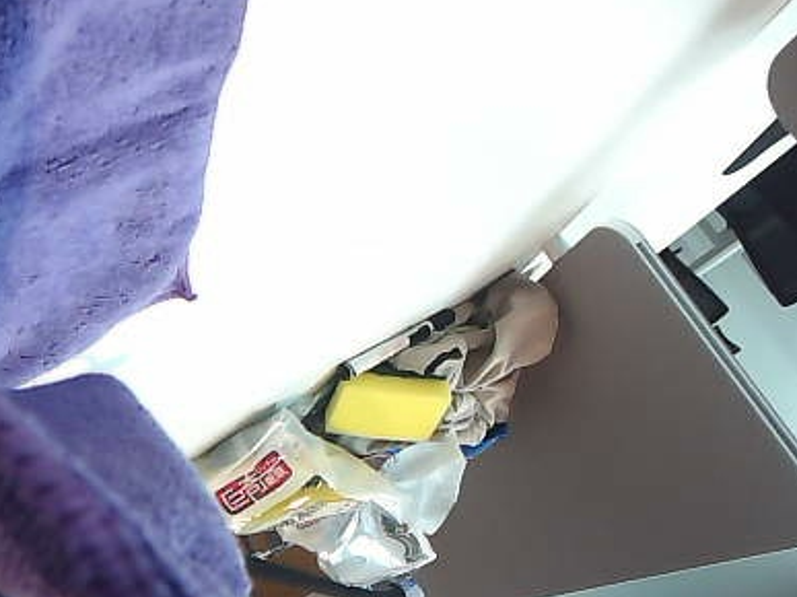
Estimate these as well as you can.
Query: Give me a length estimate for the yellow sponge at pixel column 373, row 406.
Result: 109 mm
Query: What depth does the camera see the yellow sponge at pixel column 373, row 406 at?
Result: 862 mm
